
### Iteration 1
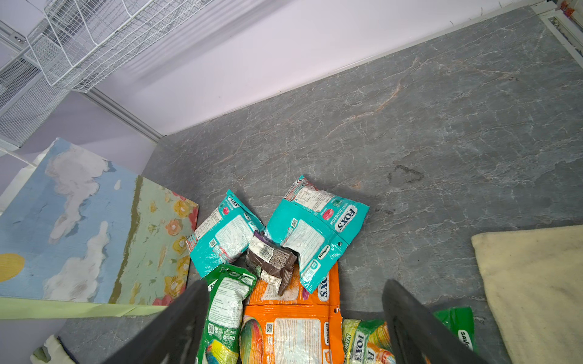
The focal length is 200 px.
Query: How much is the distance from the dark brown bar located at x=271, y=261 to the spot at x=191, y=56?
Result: 56.6 cm

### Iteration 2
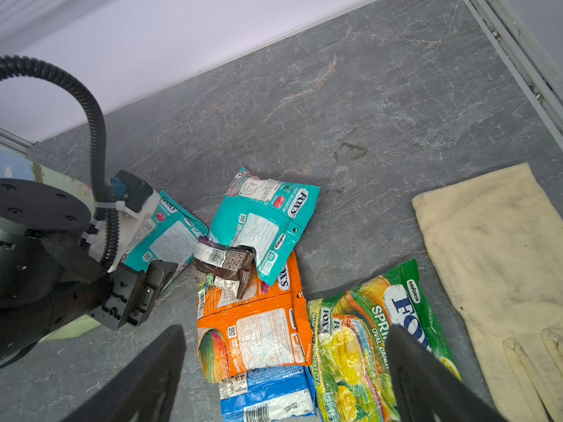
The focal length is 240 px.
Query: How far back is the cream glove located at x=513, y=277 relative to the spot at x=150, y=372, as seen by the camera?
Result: 16.6 cm
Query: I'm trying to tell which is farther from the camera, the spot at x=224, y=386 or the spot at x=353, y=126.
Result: the spot at x=353, y=126
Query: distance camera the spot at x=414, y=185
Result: 31.4 cm

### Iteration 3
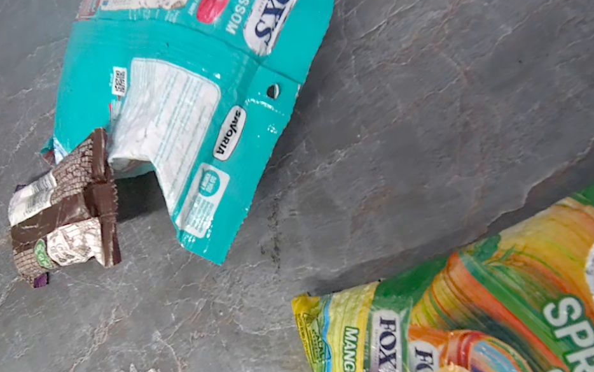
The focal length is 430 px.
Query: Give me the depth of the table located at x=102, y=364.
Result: 23.3 cm
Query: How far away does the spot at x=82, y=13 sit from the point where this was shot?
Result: 22.2 cm
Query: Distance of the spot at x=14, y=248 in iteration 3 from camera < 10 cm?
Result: no
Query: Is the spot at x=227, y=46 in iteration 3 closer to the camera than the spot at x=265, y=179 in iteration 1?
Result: yes
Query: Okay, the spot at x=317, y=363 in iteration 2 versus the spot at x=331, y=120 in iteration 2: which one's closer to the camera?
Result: the spot at x=317, y=363 in iteration 2
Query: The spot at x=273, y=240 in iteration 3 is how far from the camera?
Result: 21.0 cm
